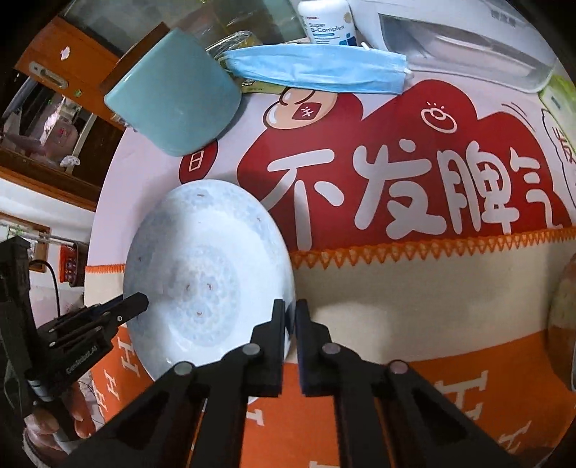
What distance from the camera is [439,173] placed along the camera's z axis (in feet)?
0.412

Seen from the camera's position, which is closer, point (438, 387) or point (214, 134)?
point (438, 387)

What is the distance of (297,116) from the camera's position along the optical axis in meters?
0.175

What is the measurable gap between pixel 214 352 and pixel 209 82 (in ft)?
0.779

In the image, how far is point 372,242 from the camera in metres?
0.135

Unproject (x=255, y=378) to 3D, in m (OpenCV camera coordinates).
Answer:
(-0.012, 0.046, 0.067)

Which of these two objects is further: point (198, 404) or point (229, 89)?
point (229, 89)

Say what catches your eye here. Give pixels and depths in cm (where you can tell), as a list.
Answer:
- blue face mask (314,69): 14.5 cm
- supplement bottle (328,21)

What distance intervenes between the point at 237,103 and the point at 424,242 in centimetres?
21.4

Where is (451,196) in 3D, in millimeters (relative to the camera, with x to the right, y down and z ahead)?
(113, -36, 120)

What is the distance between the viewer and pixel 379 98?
15.0cm

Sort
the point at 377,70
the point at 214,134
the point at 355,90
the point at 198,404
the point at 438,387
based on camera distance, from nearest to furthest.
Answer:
the point at 198,404 < the point at 438,387 < the point at 377,70 < the point at 355,90 < the point at 214,134

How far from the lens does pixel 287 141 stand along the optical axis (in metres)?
0.172

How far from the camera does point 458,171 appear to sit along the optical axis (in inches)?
4.72

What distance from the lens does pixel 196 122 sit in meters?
0.172

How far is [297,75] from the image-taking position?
156 mm

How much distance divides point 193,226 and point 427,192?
0.184 m
